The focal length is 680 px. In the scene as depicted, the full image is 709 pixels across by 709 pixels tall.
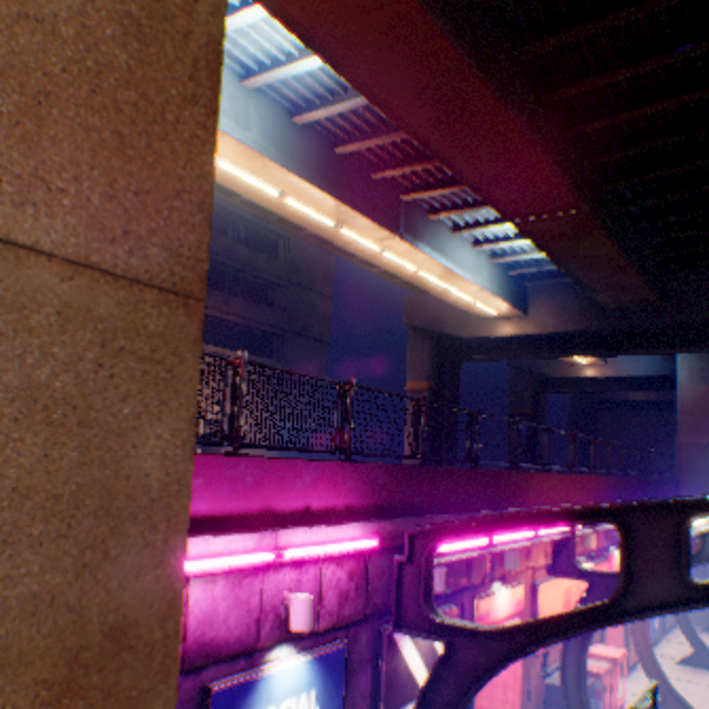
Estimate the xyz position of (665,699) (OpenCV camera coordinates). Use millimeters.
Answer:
(9277, 10325, 19553)

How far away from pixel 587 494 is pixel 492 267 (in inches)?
398

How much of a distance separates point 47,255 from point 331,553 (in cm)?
810

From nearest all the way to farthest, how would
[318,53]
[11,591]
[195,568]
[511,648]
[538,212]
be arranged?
[11,591]
[195,568]
[511,648]
[318,53]
[538,212]

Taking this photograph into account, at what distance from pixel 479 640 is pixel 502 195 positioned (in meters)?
11.6

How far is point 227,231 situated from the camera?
38621 millimetres

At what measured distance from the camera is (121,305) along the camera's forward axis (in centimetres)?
147

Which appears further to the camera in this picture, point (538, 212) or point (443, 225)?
point (443, 225)

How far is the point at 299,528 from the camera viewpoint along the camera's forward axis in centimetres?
837

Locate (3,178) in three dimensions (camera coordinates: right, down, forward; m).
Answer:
(-0.65, -0.32, 1.26)

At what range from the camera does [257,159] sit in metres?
15.9

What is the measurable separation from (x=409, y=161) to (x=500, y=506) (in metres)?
9.70

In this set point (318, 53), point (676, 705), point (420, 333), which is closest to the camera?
point (318, 53)

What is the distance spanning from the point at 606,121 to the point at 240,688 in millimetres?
14356

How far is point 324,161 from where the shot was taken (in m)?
17.7

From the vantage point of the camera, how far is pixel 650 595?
763 cm

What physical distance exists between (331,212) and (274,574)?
41.3 feet

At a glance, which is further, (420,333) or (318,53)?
(420,333)

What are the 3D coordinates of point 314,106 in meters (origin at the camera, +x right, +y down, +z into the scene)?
(-0.95, -5.72, 16.36)

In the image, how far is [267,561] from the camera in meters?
7.83

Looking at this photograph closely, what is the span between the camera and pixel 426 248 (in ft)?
72.9

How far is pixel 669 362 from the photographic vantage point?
3932 centimetres

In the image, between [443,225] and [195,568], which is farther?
[443,225]
